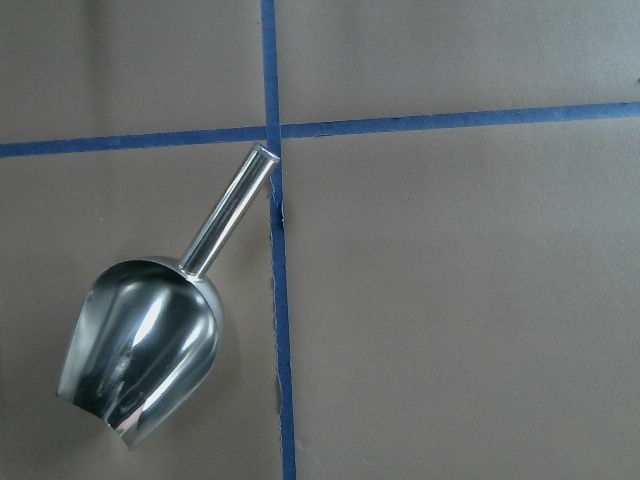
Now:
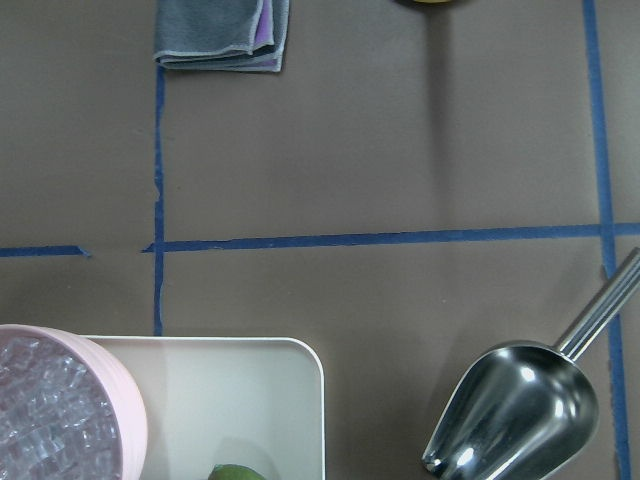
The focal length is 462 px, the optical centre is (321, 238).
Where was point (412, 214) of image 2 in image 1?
[65, 118]
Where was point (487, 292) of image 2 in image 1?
[147, 207]
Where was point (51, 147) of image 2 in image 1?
out of view
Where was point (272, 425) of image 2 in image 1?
out of view
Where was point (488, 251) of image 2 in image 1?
[148, 160]
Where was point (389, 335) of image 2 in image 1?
[42, 260]
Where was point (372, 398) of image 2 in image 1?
[25, 332]
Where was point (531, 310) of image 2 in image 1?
[193, 226]
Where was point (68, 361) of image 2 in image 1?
out of view
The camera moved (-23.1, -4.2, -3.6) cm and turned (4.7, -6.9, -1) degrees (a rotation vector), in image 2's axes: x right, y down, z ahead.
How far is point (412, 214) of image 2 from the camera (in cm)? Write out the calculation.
Match in image 1: (65, 118)
Lens distortion: small
Without the rotation = (65, 118) rotated by (-4.7, 6.9, 1) degrees = (139, 160)
Shift in x = 139 − 412 = -273 px
Pixels from centre = 139 − 321 = -182 px
Depth = (focal length × move right − pixels from centre × move ahead) ÷ shift = (462 × (-23.1) − (-182) × (-3.6)) ÷ (-273) = (-10672.2 − 655.2) ÷ (-273) = -11327.4 ÷ (-273) = 41.5 cm
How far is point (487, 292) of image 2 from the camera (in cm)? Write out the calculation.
Match in image 1: (147, 207)
Lens distortion: small
Without the rotation = (147, 207) rotated by (-4.7, 6.9, 1) degrees = (209, 243)
Shift in x = 209 − 487 = -278 px
Pixels from centre = 209 − 321 = -112 px
Depth = (focal length × move right − pixels from centre × move ahead) ÷ shift = (462 × (-23.1) − (-112) × (-3.6)) ÷ (-278) = (-10672.2 − 403.2) ÷ (-278) = -11075.4 ÷ (-278) = 39.8 cm
